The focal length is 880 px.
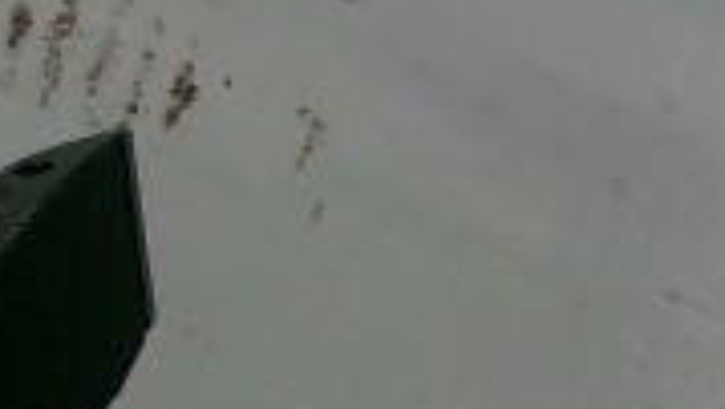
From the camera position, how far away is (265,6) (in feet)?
0.697

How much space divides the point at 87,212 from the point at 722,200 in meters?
0.154

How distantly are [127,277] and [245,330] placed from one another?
0.121 m

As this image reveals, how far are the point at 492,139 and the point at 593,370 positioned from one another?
0.189 ft

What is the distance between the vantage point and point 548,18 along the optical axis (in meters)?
0.202

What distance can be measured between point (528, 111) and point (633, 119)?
0.96 inches

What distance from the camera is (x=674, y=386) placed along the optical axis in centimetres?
19.9

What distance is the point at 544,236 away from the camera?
0.203 meters

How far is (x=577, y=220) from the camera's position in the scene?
0.663 ft

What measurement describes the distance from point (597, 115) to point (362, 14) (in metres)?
0.061

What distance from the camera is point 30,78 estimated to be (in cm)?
22.2

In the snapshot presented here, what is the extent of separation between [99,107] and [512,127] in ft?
0.329

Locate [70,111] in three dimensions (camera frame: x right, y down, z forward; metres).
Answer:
(-0.071, -0.023, 0.221)

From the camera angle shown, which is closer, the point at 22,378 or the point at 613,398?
the point at 22,378

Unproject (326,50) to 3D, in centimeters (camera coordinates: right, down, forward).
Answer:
(-0.8, -3.7, 21.0)

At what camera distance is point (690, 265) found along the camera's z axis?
19.8cm

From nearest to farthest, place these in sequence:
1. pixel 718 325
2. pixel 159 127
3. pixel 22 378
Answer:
pixel 22 378 < pixel 718 325 < pixel 159 127

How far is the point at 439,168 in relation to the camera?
0.678 feet

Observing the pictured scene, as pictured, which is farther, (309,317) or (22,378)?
(309,317)

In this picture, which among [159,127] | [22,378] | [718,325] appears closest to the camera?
[22,378]

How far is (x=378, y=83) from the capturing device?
208mm

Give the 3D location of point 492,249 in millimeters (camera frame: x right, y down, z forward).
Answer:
(30, 10, 205)
